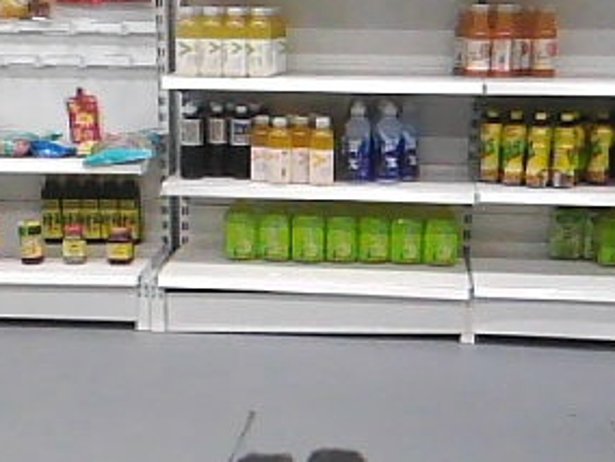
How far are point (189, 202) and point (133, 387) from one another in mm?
845

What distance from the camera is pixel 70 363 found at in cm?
274.6

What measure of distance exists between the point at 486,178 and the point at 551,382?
634mm

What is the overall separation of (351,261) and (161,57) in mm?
820

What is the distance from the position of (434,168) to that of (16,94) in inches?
50.43

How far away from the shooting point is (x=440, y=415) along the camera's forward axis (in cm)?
246.6

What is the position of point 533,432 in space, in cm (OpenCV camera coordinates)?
(50.2, 45.0, 238.4)

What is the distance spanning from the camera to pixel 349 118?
305.1 centimetres

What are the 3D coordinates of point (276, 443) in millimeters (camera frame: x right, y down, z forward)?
(-69, 460, 2302)

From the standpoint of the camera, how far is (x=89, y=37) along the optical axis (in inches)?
126.00

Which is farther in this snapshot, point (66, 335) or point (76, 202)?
point (76, 202)

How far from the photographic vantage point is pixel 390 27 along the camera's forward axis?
3124 millimetres

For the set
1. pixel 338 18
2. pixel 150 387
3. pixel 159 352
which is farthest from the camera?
pixel 338 18

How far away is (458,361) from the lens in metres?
2.800

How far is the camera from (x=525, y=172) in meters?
2.954

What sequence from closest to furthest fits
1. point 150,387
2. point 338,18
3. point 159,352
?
point 150,387, point 159,352, point 338,18

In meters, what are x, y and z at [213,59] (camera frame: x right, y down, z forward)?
(-0.254, -0.458, 2.888)

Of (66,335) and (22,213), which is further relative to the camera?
(22,213)

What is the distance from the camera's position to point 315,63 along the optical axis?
124.72 inches

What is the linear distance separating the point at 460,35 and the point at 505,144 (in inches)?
13.01

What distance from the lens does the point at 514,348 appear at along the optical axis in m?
2.895

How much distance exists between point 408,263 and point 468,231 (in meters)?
0.254

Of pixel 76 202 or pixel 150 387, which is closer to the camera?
pixel 150 387
